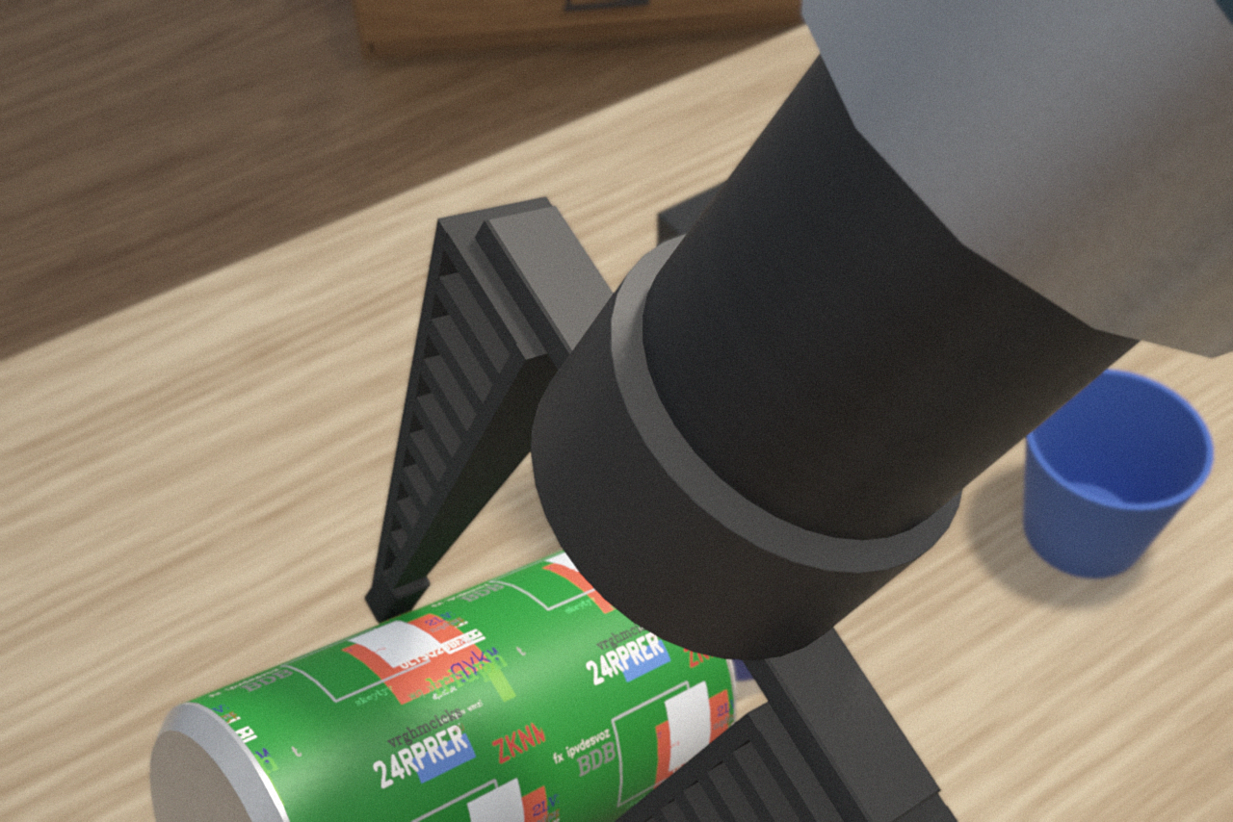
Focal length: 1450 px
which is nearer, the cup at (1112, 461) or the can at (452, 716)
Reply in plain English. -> The can, by the look of it.
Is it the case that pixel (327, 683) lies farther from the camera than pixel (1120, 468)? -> no
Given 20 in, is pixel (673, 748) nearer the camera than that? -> yes
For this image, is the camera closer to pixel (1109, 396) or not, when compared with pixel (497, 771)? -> no
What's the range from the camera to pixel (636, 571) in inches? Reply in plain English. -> The depth is 8.6 in.
